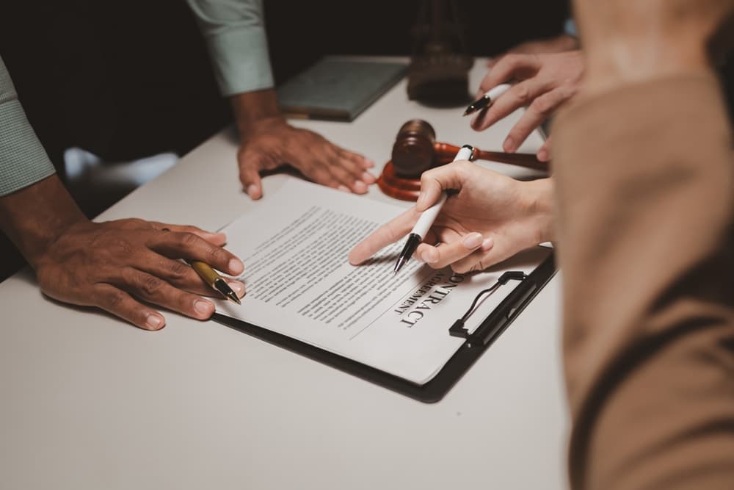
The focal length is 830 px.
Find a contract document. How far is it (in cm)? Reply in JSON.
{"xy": [346, 291], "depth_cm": 73.0}
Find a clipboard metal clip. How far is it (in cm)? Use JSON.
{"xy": [498, 312], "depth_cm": 68.8}
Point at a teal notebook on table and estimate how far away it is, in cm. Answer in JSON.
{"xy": [338, 89], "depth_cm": 112.3}
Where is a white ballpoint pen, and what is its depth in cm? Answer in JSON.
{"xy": [428, 217], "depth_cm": 73.8}
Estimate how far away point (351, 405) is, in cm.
64.0
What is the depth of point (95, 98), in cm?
113.2
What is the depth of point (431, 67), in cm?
108.5
